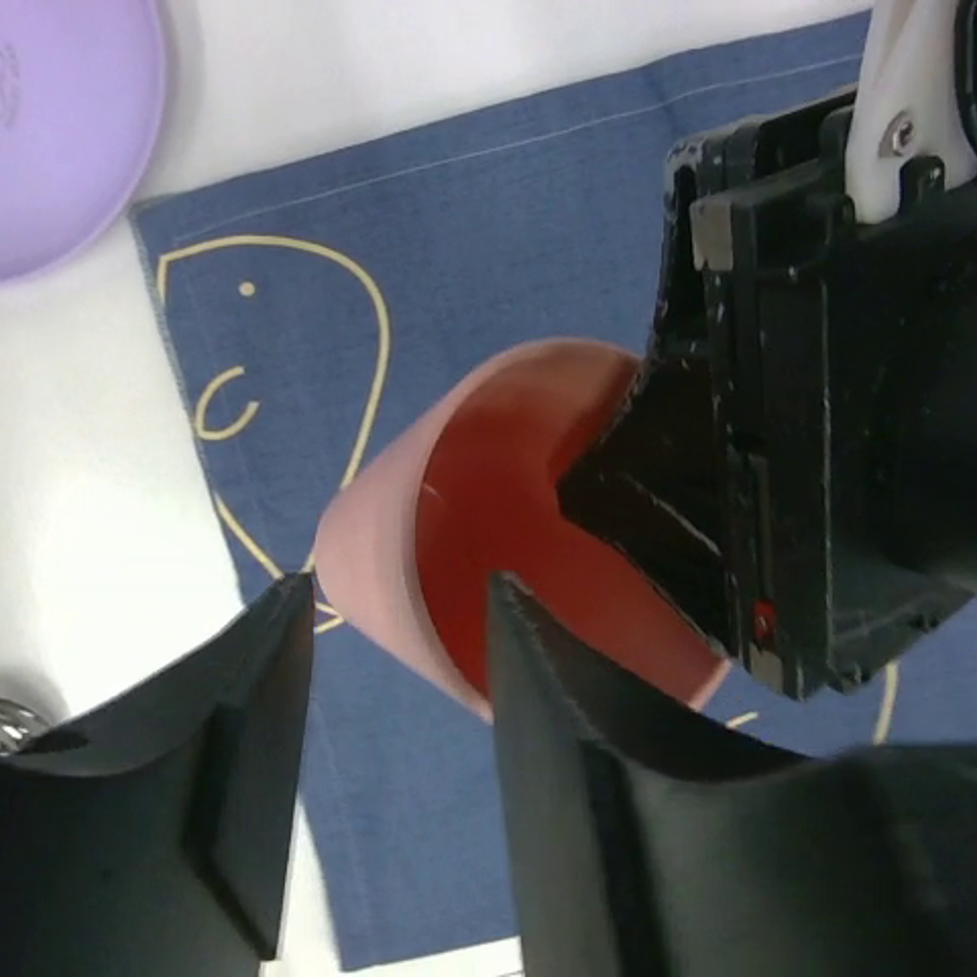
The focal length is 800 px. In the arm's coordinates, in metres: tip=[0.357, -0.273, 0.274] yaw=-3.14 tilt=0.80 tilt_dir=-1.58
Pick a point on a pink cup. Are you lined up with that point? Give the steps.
Pink cup: at (404, 528)
Spot straight below the gripper: (398, 581)
Error right in the picture ≈ 0.001 m
Error up in the picture ≈ 0.010 m
Picture right, in the arm's axes = (cos(yaw), sin(yaw)) = (cos(-3.14), sin(-3.14)) = (-1.000, -0.002)
Picture up, in the arm's axes = (-sin(yaw), cos(yaw)) = (0.002, -1.000)
Move = error right * picture right + error up * picture up = 0.001 * (-1.000, -0.002) + 0.010 * (0.002, -1.000) = (-0.001, -0.010) m
Goal = tip + move = (0.357, -0.273) + (-0.001, -0.010) = (0.356, -0.283) m
Length of the move = sqrt((-0.001)^2 + (-0.010)^2) = 0.010 m
Lined up (within 0.02 m)? 0.010 < 0.02, so yes
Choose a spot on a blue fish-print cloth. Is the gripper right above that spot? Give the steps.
Blue fish-print cloth: at (438, 245)
Spot straight below the gripper: (398, 581)
Error right in the picture ≈ 0.020 m
Error up in the picture ≈ 0.122 m
Picture right, in the arm's axes = (cos(yaw), sin(yaw)) = (cos(-3.14), sin(-3.14)) = (-1.000, -0.002)
Picture up, in the arm's axes = (-sin(yaw), cos(yaw)) = (0.002, -1.000)
Move = error right * picture right + error up * picture up = 0.020 * (-1.000, -0.002) + 0.122 * (0.002, -1.000) = (-0.020, -0.122) m
Goal = tip + move = (0.357, -0.273) + (-0.020, -0.122) = (0.337, -0.395) m
Length of the move = sqrt((-0.020)^2 + (-0.122)^2) = 0.124 m
Lined up (within 0.02 m)? 0.124 >= 0.02, so no
